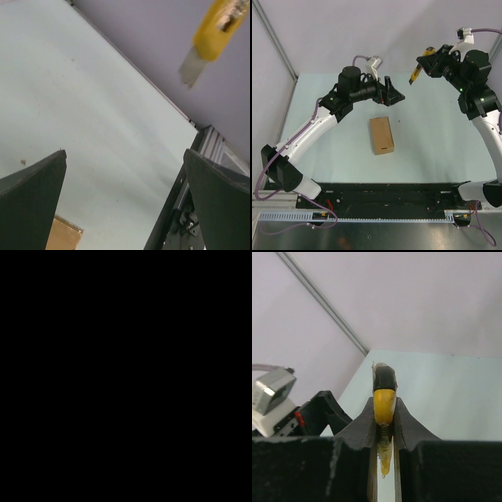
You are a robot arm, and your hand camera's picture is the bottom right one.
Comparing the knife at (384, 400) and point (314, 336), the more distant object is point (314, 336).
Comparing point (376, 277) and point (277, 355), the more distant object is point (277, 355).
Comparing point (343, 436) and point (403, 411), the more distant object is point (403, 411).
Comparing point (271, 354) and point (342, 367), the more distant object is point (342, 367).
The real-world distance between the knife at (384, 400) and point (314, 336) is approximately 84.2 cm.
